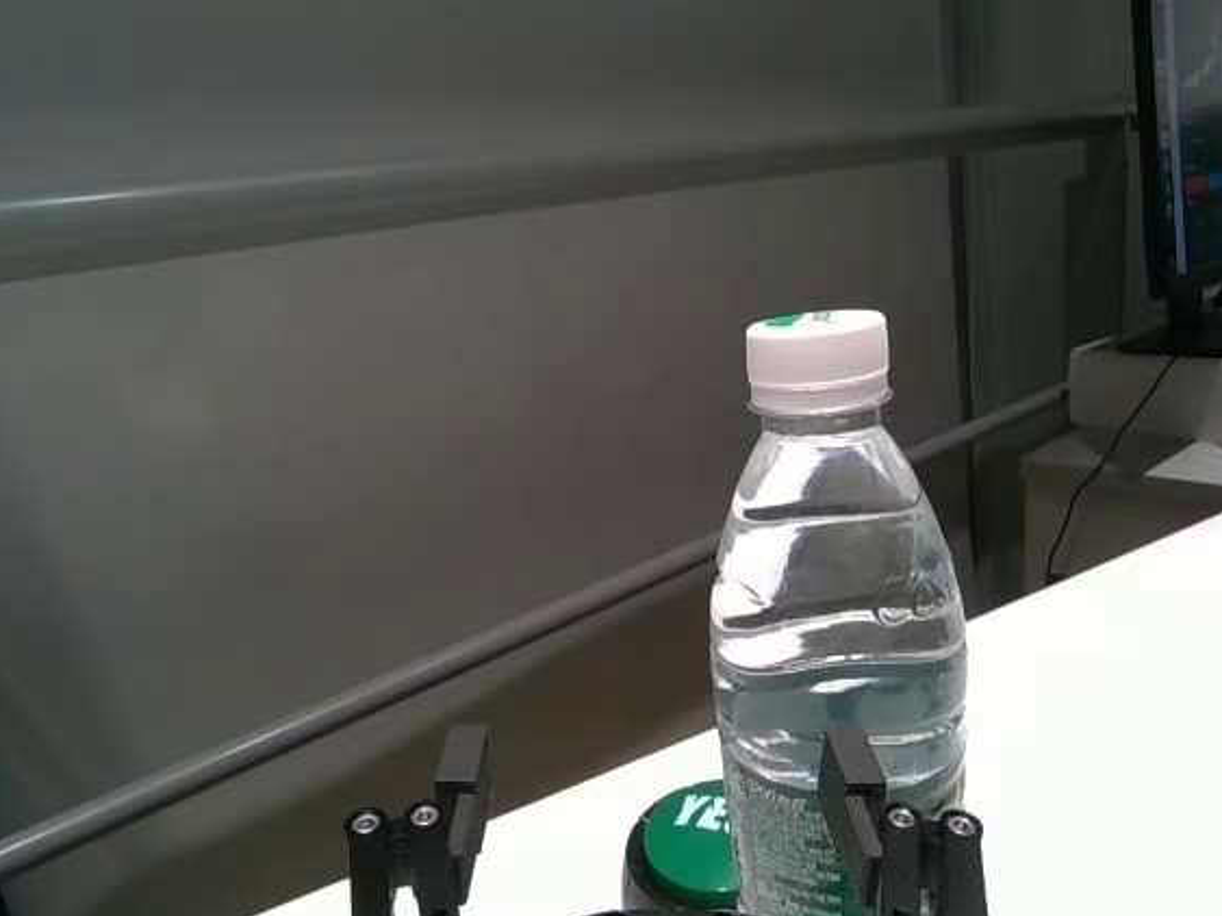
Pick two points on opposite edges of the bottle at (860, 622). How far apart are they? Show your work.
Physical span ≈ 6.0 cm
Opposite edges: (710, 631), (961, 616)
Span in the image = √((961 − 710)² + (631 − 616)²) = 251 px
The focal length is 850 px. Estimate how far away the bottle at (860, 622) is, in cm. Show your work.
Depth = focal length × physical span / span in the image = 850 × 6.0 / 251 = 20.3 cm
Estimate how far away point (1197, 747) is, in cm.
37.8
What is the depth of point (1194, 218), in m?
0.816
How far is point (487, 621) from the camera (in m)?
0.893
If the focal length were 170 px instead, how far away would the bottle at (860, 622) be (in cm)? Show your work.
Depth = focal length × physical span / span in the image = 170 × 6.0 / 251 = 4.1 cm
